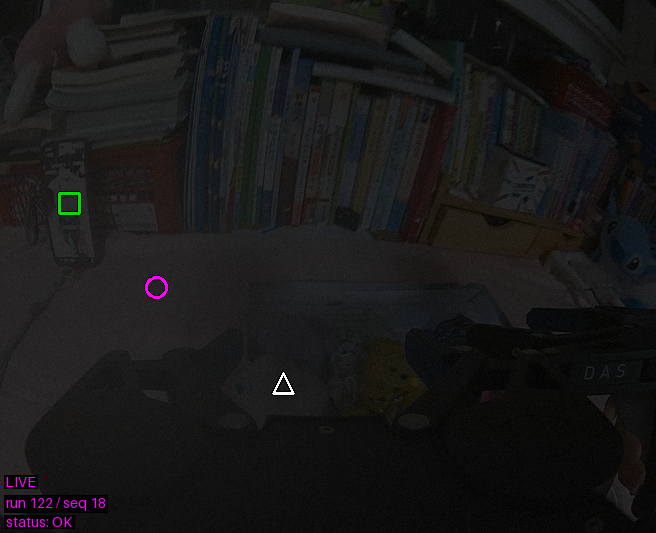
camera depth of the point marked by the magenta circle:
30.6 cm
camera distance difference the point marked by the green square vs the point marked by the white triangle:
8.4 cm
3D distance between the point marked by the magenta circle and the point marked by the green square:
15.8 cm
